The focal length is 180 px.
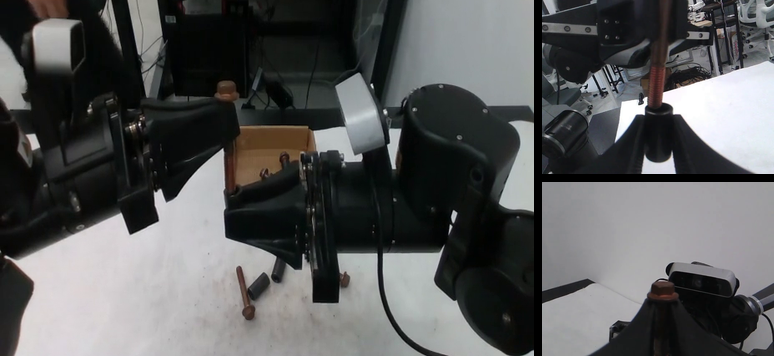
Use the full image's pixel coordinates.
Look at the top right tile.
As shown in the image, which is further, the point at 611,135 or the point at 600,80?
the point at 600,80

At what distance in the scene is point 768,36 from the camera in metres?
2.200

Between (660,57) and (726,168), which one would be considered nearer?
(726,168)

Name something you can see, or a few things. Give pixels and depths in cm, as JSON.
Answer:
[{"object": "black sleeve", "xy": [658, 136], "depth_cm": 9.9}]

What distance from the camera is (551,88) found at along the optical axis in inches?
85.63

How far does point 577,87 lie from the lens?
211.1cm

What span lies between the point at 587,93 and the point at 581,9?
2679mm

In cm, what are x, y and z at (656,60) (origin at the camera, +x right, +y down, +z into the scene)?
(-0.1, -0.9, 9.0)

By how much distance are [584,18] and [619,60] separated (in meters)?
0.046

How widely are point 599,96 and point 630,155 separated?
267.8cm

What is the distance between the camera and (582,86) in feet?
8.157

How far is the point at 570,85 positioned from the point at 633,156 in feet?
7.886

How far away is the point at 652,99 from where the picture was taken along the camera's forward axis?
0.100 m

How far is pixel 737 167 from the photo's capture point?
0.064 meters

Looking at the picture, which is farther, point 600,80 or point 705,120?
point 600,80

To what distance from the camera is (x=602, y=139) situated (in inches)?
21.76

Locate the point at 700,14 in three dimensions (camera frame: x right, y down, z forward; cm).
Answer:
(41.6, -63.5, 175.5)

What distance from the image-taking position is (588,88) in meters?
2.672
